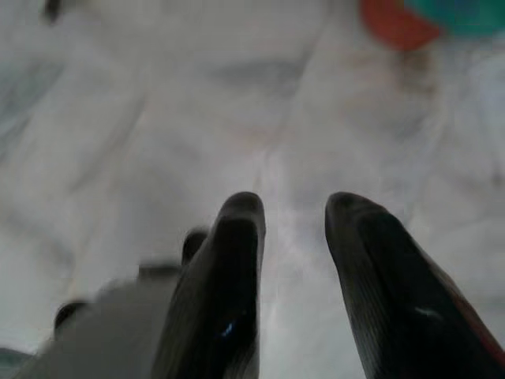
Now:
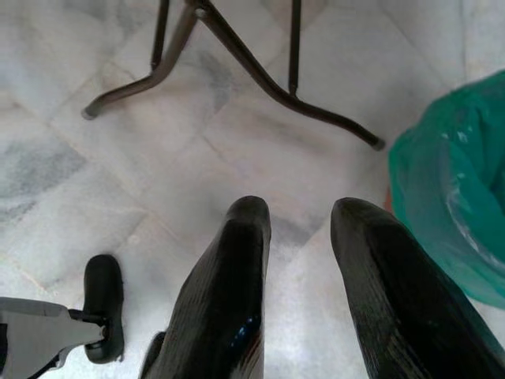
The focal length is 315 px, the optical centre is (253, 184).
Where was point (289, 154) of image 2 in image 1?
out of view
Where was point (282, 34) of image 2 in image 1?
out of view
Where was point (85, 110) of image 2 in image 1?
[44, 14]
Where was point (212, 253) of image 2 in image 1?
on the gripper
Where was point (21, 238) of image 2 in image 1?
[29, 155]
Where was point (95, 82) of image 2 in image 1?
out of view
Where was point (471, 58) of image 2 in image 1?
out of view
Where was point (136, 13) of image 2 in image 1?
out of view
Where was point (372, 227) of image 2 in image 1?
on the gripper
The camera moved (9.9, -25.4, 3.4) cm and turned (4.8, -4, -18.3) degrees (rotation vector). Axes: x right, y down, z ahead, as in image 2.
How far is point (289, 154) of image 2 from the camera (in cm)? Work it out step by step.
Same point in image 1: out of view, so can't triangulate
Depth ~ 67.8 cm
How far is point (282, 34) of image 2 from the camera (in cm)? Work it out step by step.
Same point in image 1: out of view, so can't triangulate
Depth ~ 71.3 cm
